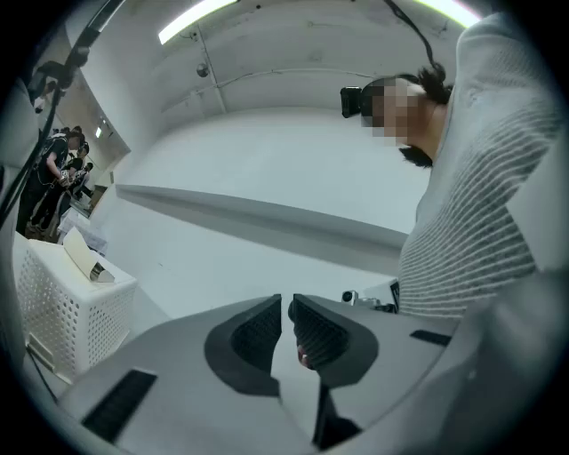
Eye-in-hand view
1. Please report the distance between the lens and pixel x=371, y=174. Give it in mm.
657mm
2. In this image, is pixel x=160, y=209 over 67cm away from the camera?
yes
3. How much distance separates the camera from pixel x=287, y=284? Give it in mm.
567mm
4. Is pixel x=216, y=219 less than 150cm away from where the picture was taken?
yes
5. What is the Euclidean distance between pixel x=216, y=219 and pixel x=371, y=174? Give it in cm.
95.4cm
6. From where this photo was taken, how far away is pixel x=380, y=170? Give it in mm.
674mm
